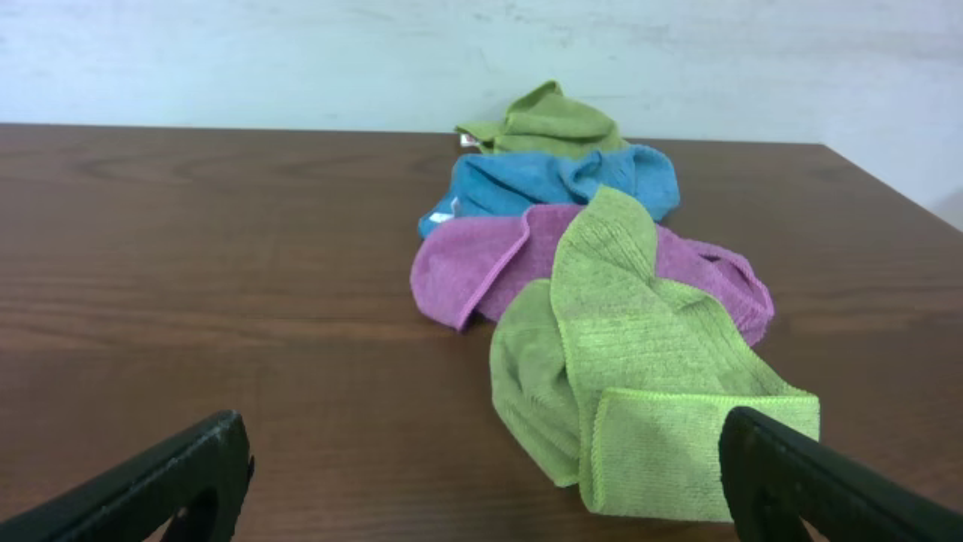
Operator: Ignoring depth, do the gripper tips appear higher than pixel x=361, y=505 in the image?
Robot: yep
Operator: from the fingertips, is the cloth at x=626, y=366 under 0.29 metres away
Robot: yep
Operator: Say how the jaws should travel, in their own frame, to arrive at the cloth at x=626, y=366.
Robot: right: 0.079 metres, down: 0.084 metres, forward: 0.144 metres
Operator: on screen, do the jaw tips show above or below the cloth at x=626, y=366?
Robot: below
